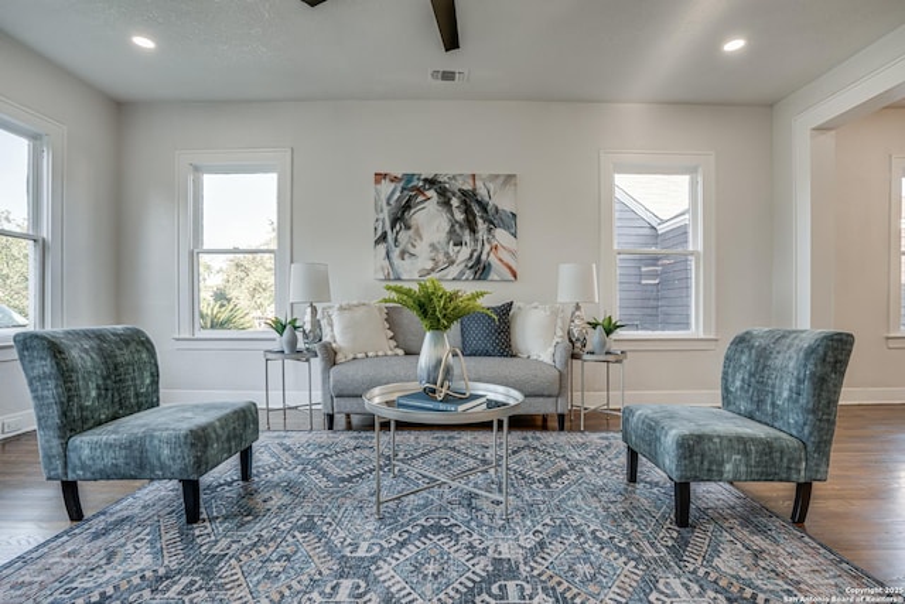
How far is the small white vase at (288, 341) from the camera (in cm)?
341.2
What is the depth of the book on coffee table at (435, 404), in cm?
189.2
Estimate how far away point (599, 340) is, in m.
3.457
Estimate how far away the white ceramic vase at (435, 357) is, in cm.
206.2
